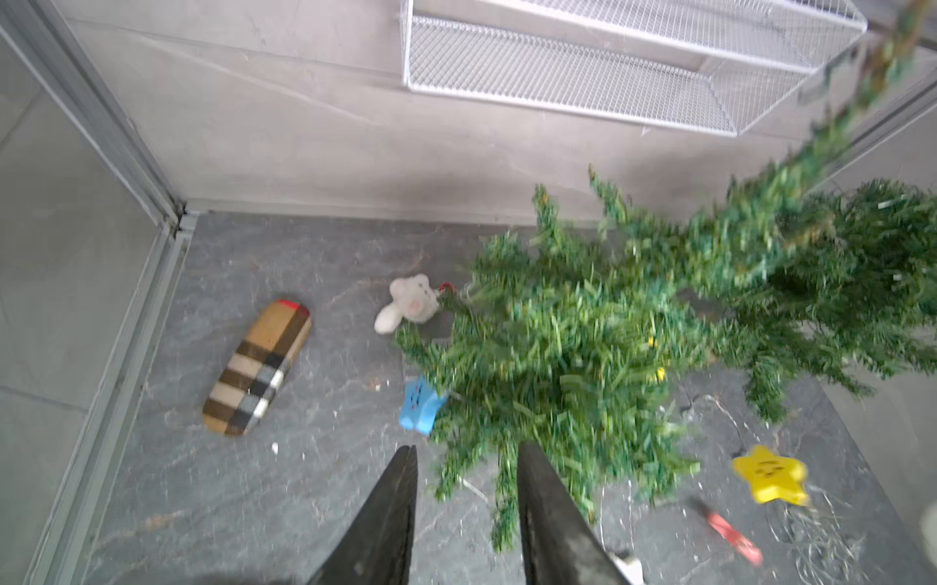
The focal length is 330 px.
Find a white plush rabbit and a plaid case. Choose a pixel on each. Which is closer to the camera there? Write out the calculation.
White plush rabbit: pixel (415, 303), depth: about 46.7 cm
Plaid case: pixel (242, 395), depth: about 37.6 cm
Comparison: 37.6 < 46.7
Closer to the camera: plaid case
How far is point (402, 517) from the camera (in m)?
0.082
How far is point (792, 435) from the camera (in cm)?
56.9
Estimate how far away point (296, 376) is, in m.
0.430
